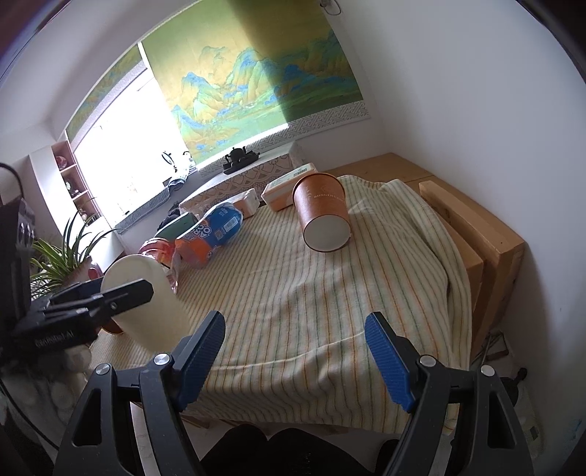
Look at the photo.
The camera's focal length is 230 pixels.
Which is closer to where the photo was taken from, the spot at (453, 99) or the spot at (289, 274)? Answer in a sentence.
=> That would be the spot at (289, 274).
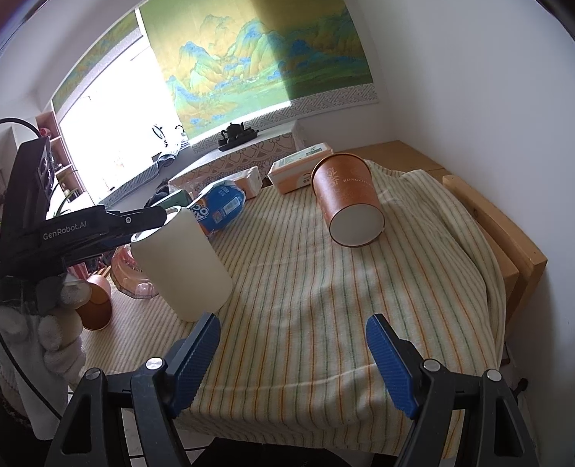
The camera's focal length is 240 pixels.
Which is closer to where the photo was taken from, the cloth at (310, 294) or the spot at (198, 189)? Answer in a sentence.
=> That would be the cloth at (310, 294).
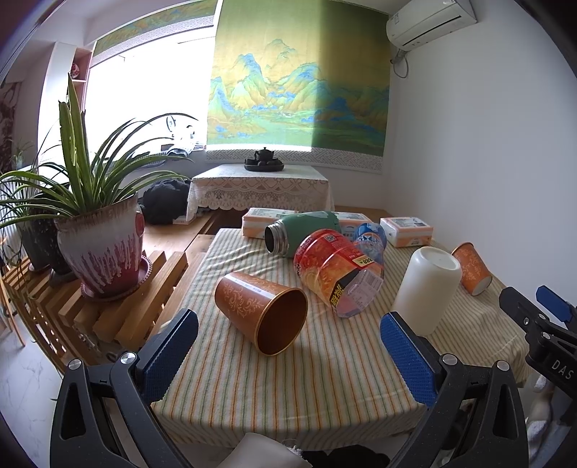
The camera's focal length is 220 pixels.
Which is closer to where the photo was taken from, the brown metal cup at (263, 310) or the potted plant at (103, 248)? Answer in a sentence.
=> That would be the brown metal cup.
